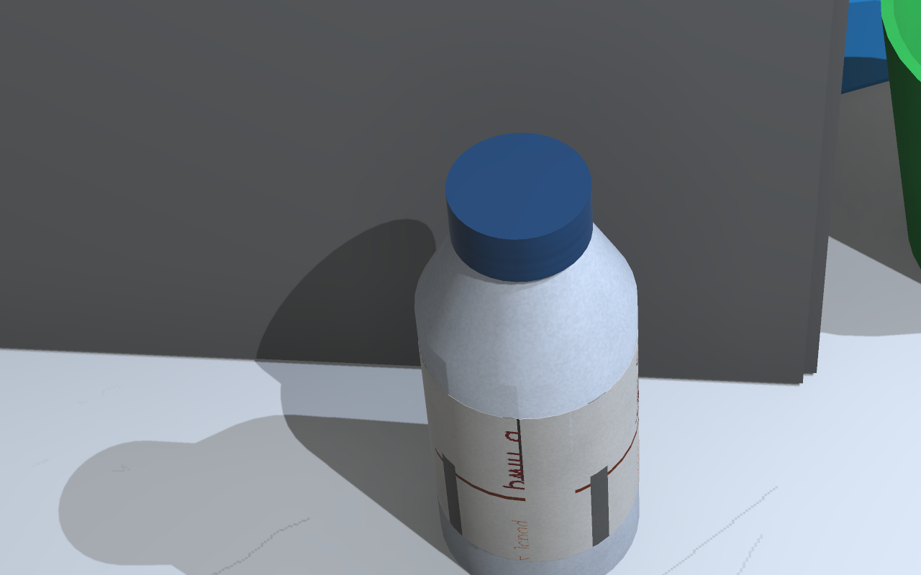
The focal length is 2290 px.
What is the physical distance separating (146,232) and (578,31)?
0.421 ft

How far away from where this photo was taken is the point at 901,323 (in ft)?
1.927

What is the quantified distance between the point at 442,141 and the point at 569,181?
0.062 meters

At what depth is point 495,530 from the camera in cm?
52.3

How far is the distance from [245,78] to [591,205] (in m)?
0.093

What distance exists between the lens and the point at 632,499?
1.754 ft

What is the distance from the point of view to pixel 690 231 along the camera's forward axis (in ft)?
1.760

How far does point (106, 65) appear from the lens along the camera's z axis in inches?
20.28

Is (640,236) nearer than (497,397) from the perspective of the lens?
No

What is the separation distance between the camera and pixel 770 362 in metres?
0.570

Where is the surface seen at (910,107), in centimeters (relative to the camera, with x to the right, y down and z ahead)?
(10.7, -4.3, 54.5)

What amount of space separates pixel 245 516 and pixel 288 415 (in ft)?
0.106

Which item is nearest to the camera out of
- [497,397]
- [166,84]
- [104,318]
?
[497,397]

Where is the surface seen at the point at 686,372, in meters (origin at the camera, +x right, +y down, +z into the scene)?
(0.057, 0.021, 0.577)

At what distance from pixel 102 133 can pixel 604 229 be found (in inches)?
4.70

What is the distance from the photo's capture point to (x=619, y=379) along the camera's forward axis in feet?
1.620

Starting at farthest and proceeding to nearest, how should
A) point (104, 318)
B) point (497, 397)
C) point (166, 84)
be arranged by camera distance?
point (104, 318)
point (166, 84)
point (497, 397)

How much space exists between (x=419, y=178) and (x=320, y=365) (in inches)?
3.08

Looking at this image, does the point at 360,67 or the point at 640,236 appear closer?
the point at 360,67

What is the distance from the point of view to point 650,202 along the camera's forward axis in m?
0.530

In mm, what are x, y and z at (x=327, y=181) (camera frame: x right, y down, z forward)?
(-31, -25, 537)

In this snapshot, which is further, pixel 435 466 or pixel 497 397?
pixel 435 466

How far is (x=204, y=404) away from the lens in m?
0.585
